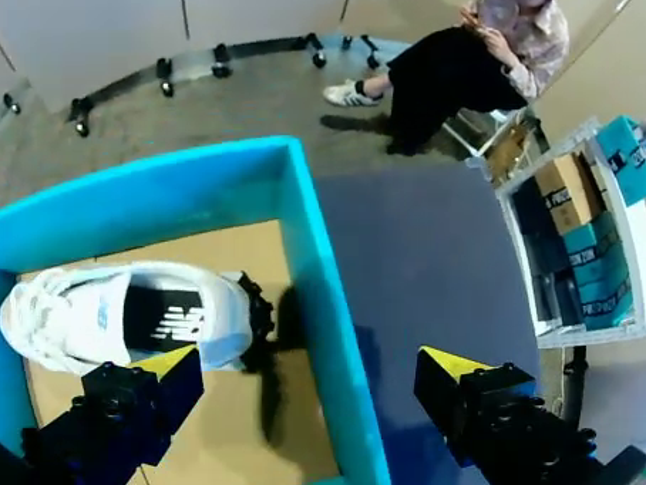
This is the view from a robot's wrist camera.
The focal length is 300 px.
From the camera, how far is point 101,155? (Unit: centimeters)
roughly 107.9 cm
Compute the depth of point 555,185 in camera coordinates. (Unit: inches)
roughly 35.5 in
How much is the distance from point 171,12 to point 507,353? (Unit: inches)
roughly 63.3 in
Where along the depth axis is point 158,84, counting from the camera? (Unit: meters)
roughly 1.242 m
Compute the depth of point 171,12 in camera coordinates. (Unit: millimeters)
roughly 916 mm
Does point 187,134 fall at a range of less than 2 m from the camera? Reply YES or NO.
YES
